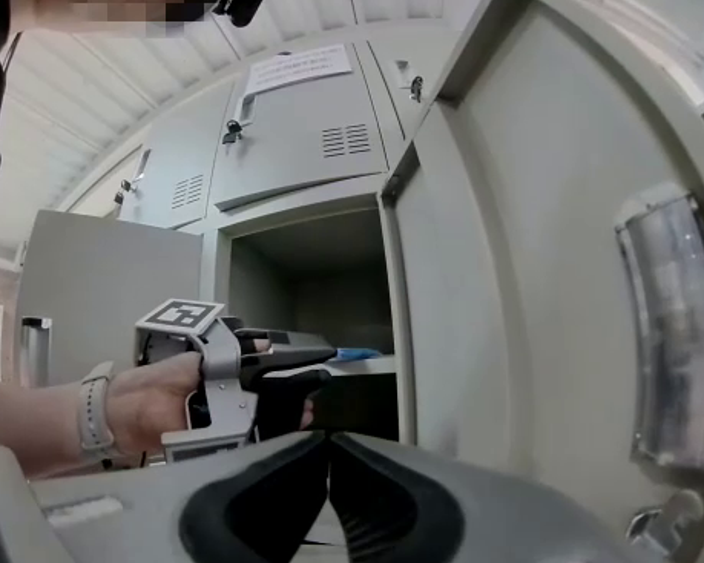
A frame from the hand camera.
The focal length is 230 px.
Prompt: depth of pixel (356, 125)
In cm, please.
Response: Around 33.9cm.

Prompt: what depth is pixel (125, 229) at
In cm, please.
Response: Around 24.3cm.

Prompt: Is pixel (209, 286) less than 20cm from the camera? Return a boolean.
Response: False

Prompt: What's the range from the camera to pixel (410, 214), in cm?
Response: Around 25.5cm.

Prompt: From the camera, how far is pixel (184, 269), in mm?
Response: Around 298mm.

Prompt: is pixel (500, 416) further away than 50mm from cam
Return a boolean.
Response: True

